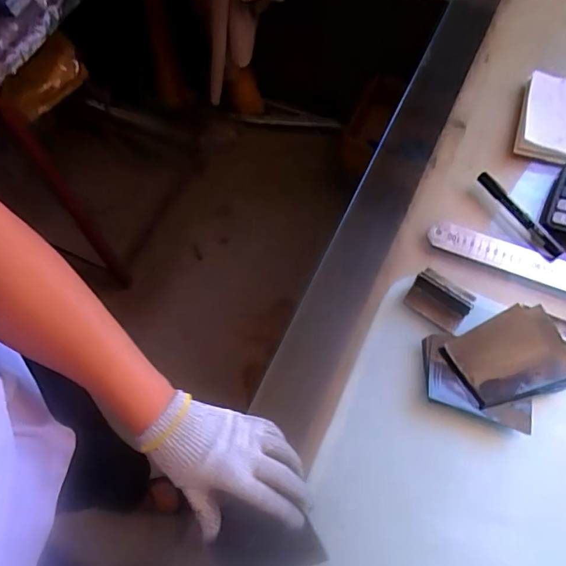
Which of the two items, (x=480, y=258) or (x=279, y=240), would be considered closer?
(x=480, y=258)

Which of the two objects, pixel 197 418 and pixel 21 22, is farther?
pixel 21 22

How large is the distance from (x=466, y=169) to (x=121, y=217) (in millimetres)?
1275

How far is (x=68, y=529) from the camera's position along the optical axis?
714mm

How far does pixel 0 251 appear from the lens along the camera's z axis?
1.092 ft

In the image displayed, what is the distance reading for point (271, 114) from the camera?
1788mm

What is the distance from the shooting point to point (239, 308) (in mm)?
1547

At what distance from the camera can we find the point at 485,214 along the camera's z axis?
2.174 ft

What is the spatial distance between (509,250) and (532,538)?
0.337 meters

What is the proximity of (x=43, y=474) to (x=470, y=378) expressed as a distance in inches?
16.82

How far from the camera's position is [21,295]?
342mm

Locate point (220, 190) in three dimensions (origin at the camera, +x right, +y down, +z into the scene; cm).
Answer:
(-20.3, -28.4, 157.7)

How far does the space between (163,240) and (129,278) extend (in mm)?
170

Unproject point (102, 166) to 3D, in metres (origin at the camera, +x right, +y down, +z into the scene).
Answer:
(-0.585, -0.355, 1.578)

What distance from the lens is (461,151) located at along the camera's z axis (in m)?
0.700

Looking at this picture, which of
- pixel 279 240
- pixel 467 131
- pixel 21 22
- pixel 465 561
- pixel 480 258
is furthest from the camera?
pixel 279 240

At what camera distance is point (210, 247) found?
156.1 cm

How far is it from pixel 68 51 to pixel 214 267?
67.5 centimetres

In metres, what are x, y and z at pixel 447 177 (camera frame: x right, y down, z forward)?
(0.235, -0.142, 0.681)

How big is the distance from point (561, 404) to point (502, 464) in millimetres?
95

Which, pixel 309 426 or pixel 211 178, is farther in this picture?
pixel 211 178

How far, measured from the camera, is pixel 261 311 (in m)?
1.538

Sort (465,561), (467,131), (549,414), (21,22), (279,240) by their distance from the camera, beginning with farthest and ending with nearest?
(279,240) > (21,22) > (467,131) > (549,414) > (465,561)
